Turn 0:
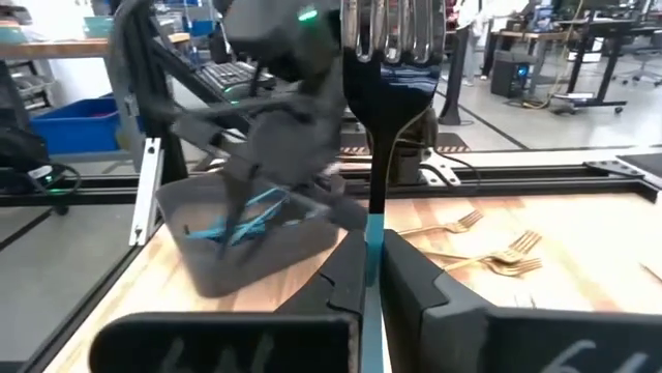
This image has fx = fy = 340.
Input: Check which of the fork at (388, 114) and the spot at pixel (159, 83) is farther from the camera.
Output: spot at pixel (159, 83)
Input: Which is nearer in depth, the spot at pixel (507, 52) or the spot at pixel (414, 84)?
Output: spot at pixel (414, 84)
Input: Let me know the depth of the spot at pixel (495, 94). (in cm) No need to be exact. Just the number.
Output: 475
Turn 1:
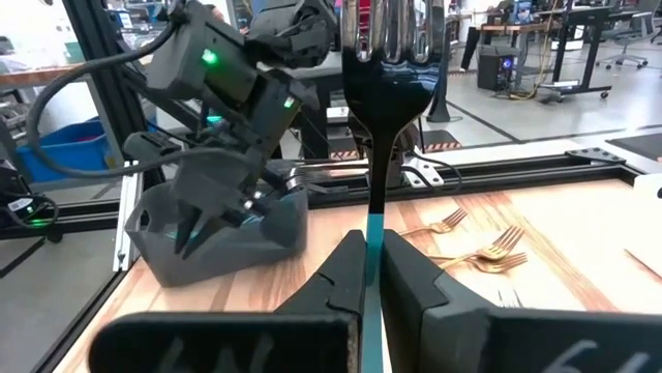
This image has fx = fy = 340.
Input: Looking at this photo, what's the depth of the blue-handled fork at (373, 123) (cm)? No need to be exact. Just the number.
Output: 9
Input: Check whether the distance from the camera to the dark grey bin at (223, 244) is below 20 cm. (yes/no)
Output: No.
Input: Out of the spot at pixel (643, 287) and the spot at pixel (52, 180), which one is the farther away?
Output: spot at pixel (52, 180)
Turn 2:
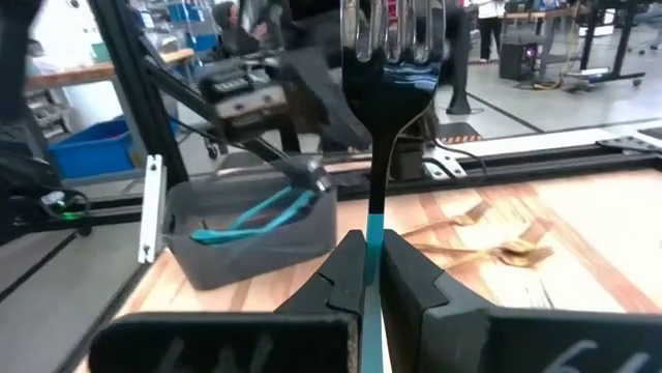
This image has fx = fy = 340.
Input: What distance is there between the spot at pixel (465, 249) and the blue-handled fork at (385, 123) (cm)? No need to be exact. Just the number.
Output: 34
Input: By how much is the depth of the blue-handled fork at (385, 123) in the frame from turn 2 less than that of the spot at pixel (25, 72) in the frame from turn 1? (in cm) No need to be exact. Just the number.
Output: 147
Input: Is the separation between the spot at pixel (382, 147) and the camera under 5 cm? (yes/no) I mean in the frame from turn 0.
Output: No.
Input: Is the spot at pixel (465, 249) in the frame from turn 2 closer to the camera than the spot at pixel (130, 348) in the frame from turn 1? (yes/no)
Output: No.
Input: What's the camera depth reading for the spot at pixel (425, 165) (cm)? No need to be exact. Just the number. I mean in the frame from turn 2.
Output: 55
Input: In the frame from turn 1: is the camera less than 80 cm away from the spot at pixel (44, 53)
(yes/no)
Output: No.
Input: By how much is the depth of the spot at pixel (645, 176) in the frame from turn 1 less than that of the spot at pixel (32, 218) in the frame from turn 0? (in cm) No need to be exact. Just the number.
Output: 152
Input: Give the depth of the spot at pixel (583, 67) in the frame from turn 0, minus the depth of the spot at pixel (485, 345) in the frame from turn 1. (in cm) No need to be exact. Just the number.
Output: 432
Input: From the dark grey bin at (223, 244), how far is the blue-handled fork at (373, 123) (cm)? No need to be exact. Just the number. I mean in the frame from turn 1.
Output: 32
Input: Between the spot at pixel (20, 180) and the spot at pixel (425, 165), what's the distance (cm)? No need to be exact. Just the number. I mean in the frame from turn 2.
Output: 62
